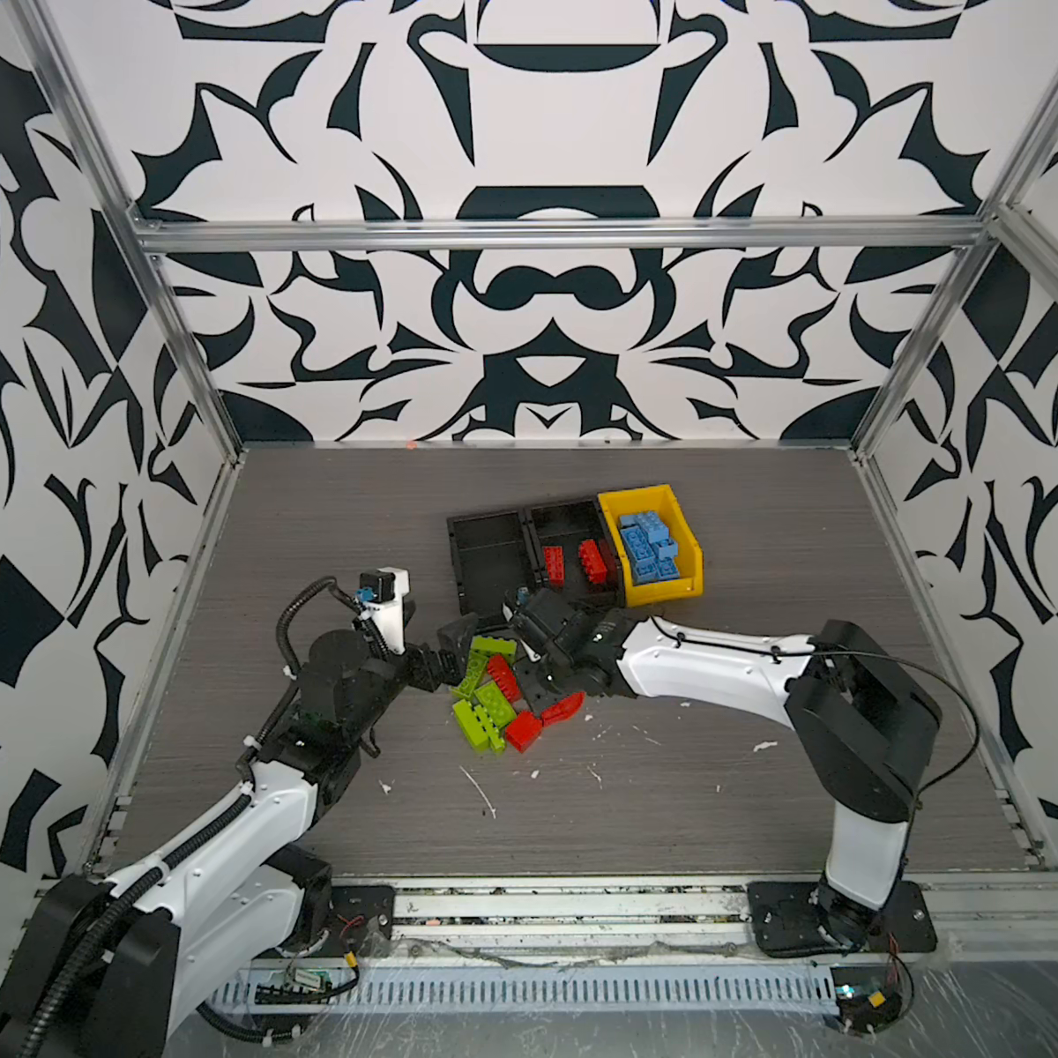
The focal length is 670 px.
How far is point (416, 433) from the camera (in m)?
1.263
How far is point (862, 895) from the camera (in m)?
0.632
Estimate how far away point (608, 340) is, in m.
1.119
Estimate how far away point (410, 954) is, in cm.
73.2
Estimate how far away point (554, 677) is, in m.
0.767
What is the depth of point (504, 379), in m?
1.177
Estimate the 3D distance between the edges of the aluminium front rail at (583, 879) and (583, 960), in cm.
8.0
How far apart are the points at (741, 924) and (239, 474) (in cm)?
105.8
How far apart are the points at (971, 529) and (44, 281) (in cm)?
129.9
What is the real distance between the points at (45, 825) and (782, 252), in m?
1.238
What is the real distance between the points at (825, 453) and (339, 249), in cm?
93.8
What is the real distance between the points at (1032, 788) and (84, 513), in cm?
131.1
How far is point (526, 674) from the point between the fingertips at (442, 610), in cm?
13.0
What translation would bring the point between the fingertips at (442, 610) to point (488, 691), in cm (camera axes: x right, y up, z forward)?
5.4, -12.6, 9.6
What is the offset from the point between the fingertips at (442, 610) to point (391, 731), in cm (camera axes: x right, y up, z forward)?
-7.6, -17.3, 6.9
